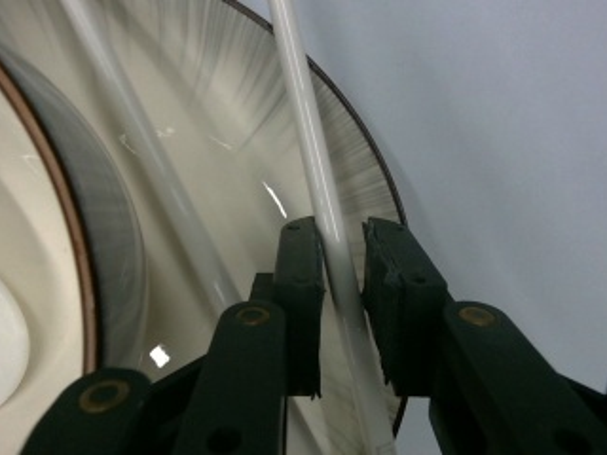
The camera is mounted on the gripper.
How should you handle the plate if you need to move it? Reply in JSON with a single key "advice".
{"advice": "Take the things resting on it off first, then grip it securely by the rim, keep it level and set it down gently, as it may chip or break."}
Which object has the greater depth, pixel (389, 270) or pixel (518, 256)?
Pixel (518, 256).
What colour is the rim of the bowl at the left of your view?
Brown
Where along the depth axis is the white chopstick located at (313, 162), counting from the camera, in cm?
9.2cm.
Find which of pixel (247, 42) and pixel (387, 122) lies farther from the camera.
Pixel (387, 122).
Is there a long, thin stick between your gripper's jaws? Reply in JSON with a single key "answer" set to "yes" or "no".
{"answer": "yes"}
